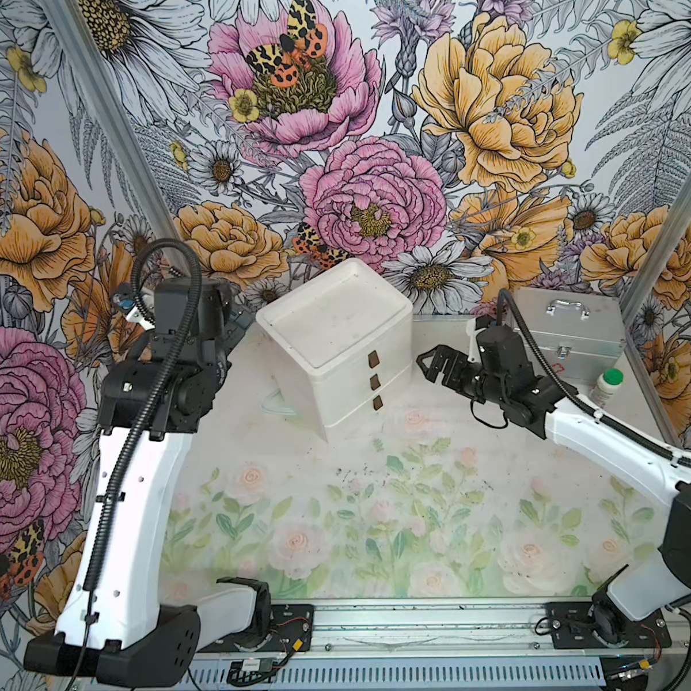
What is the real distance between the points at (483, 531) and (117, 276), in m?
0.894
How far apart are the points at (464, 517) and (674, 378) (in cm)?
63.4
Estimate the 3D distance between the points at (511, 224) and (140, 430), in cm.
92.1
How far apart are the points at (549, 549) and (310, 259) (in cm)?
86.0
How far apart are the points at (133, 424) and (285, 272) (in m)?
0.833
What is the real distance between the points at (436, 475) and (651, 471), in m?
0.517
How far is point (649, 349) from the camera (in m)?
1.177
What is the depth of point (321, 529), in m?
0.868
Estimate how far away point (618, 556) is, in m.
0.834
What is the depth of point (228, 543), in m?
0.851
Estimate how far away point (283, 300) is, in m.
0.888
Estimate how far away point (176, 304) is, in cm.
42.2
